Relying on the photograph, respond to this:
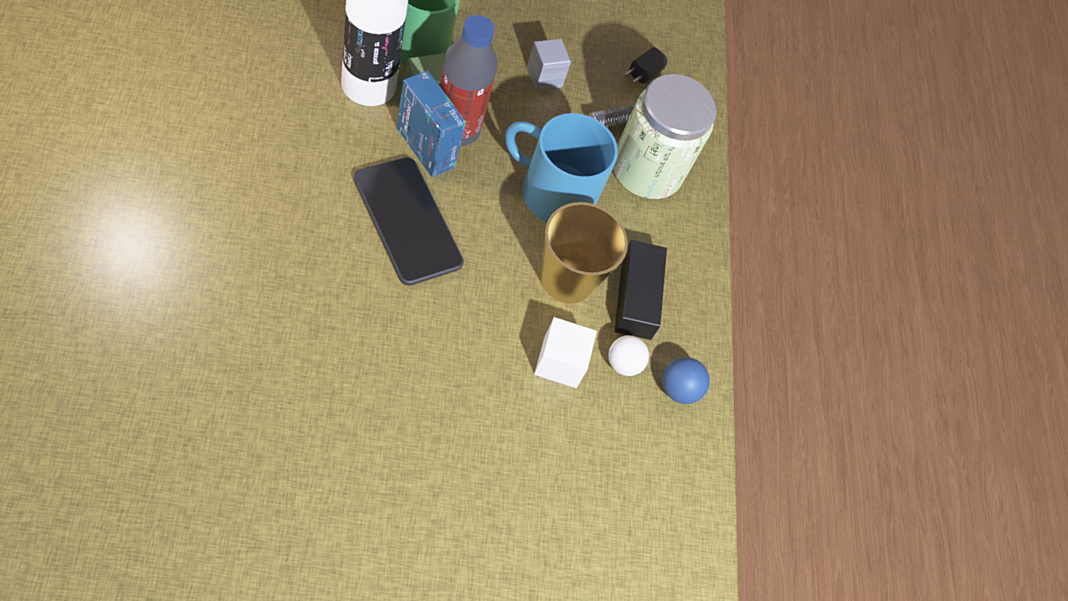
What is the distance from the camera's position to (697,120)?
1.069m

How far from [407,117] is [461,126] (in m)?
0.071

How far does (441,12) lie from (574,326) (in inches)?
14.47

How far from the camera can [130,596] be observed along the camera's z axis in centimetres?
86.8

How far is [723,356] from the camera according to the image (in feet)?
3.570

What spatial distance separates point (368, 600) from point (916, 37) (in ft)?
6.870

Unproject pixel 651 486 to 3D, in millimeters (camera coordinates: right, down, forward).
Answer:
(112, 178, 1005)

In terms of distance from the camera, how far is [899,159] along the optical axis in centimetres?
229.9

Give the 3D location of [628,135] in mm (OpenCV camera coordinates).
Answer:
(99, -174, 1113)

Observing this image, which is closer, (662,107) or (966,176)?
(662,107)

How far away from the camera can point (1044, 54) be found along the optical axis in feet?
8.381

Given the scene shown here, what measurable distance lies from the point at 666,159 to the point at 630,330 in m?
0.183

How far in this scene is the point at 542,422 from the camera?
1.013m

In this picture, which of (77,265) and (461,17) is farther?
(461,17)

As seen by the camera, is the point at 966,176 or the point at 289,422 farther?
the point at 966,176

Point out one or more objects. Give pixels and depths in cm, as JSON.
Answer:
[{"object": "plug", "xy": [647, 65], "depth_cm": 122.0}, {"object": "bottle", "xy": [471, 74], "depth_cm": 104.5}]

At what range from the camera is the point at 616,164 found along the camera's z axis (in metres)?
1.153

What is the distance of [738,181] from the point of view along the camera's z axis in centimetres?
218.0
